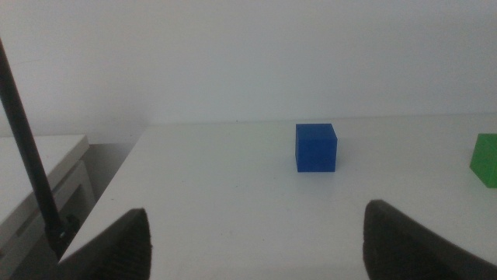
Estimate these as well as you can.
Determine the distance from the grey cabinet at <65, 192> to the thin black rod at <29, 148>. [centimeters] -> 16.4
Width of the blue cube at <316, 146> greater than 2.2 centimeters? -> yes
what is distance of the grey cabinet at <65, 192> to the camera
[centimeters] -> 58.1
